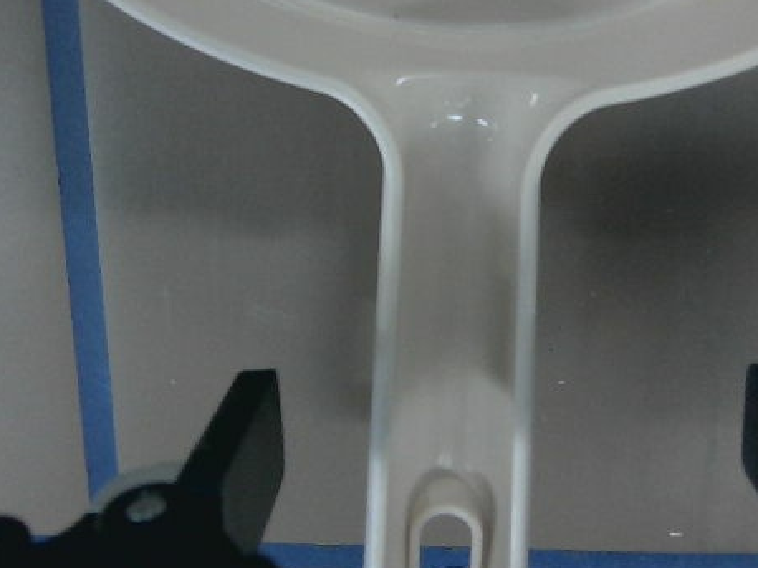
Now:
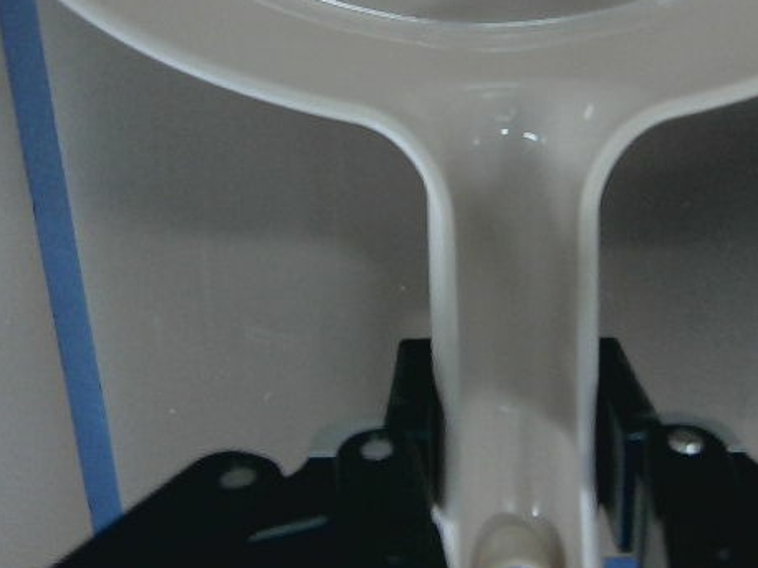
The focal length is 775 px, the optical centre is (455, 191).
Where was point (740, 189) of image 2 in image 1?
[720, 199]
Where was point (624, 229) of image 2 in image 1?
[610, 231]
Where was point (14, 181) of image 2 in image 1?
[42, 153]
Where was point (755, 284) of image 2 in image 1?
[731, 290]
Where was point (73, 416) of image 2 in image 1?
[79, 381]
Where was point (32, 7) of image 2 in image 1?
out of view
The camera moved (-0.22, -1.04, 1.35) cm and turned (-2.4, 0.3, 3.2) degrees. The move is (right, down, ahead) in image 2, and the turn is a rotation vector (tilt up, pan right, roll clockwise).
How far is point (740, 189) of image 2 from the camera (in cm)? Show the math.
In image 1: (720, 199)
Lens distortion: small
Without the rotation = (720, 199) rotated by (2.4, -0.3, -3.2) degrees = (715, 152)
Shift in y = 152 - 189 = -37 px
Pixels from centre = 152 - 191 = -39 px
Depth = (focal length * move down - pixels from centre * move ahead) / shift = (775 * (-1.04) - (-39) * 1.35) / (-37) = (-806 - (-52.65)) / (-37) = -753.35 / (-37) = 20.4 cm
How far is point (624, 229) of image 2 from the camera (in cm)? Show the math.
In image 1: (610, 231)
Lens distortion: small
Without the rotation = (610, 231) rotated by (2.4, -0.3, -3.2) degrees = (607, 190)
Shift in y = 190 - 229 = -39 px
Pixels from centre = 190 - 191 = -1 px
Depth = (focal length * move down - pixels from centre * move ahead) / shift = (775 * (-1.04) - (-1) * 1.35) / (-39) = (-806 - (-1.35)) / (-39) = -804.65 / (-39) = 20.6 cm
